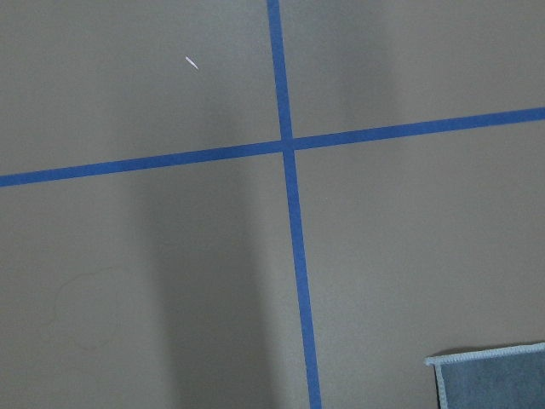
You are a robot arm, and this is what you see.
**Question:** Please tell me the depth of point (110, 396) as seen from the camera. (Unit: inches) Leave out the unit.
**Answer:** 14.1

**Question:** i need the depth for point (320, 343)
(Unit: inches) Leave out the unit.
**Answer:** 13.4

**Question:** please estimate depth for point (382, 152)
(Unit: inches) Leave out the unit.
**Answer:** 12.9

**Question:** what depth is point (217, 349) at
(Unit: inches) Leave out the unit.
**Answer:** 13.7

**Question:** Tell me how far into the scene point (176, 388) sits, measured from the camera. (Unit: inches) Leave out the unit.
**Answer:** 13.9

